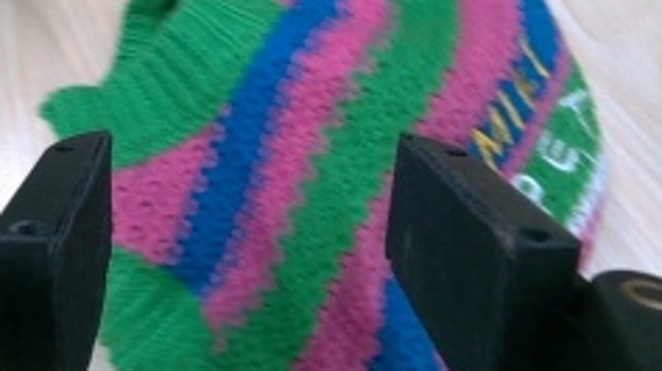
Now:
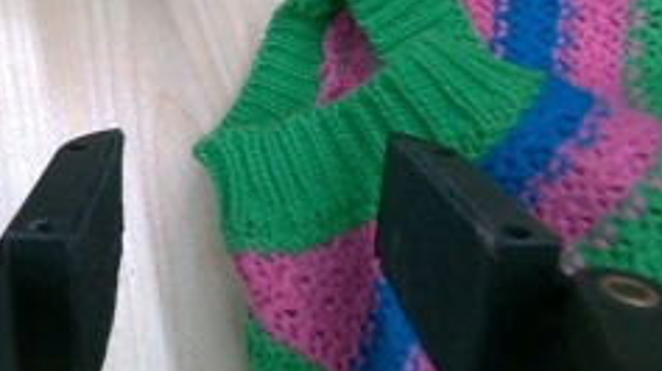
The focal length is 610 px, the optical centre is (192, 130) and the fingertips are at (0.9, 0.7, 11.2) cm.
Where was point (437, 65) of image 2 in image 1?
[204, 14]
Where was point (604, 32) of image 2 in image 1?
out of view
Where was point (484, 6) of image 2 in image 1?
out of view
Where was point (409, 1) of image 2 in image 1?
out of view
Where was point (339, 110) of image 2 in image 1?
[141, 61]
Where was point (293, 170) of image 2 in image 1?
[114, 113]
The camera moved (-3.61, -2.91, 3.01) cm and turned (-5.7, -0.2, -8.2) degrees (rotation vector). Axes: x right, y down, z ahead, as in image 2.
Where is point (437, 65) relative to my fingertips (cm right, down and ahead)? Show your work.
In image 1: (204, 14)
Lens distortion: small
Corrected for the turn = (204, 14) rotated by (5.7, 0.2, 8.2) degrees = (228, -47)
Disparity in x = 228 - 437 = -209 px
Pixels from centre = 228 - 192 = 36 px
Depth = (focal length * move right - pixels from centre * move ahead) / disparity = (610 * (-3.61) - 36 * 3.01) / (-209) = (-2202.1 - 108.36) / (-209) = -2310.46 / (-209) = 11.1 cm
Right of the camera = (x - centre x) * depth / focal length = (437 - 192) * 11.1 / 610 = 4.5 cm
Down from the camera = (y - centre y) * depth / focal length = (65 - 130) * 11.1 / 610 = -1.2 cm
Offset = (right, down, depth) - fingertips = (4.5, -1.2, 11.1) - (0.9, 0.7, 11.2) = (3.6, -1.9, -0.1) cm
Between the fingers? no
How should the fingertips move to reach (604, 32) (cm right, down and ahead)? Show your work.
In image 1: out of view, so can't triangulate
Estimated depth: about 13.8 cm
Right of the camera = (x - centre x) * depth / focal length = (604 - 192) * 13.8 / 610 = 9.3 cm
Down from the camera = (y - centre y) * depth / focal length = (32 - 130) * 13.8 / 610 = -2.2 cm
Offset = (right, down, depth) - fingertips = (9.3, -2.2, 13.8) - (0.9, 0.7, 11.2) = (8.4, -2.9, 2.6) cm
Between the fingers? no
